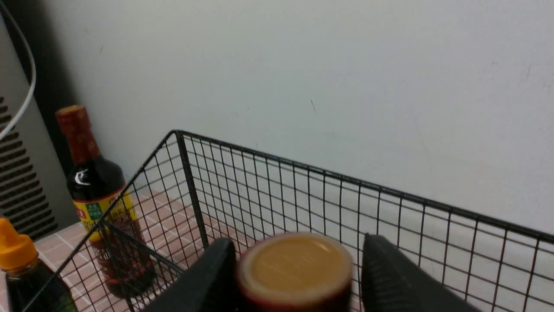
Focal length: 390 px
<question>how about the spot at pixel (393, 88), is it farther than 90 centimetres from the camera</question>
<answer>No.</answer>
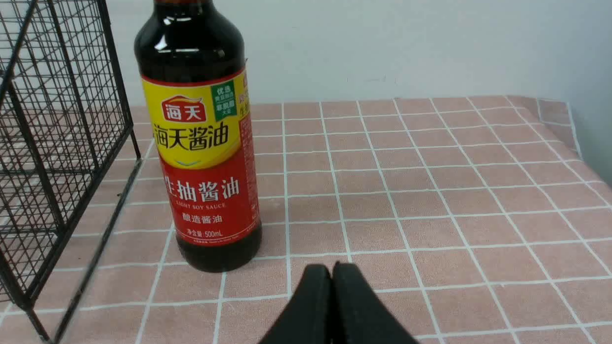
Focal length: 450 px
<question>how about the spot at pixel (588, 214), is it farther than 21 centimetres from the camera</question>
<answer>Yes.</answer>
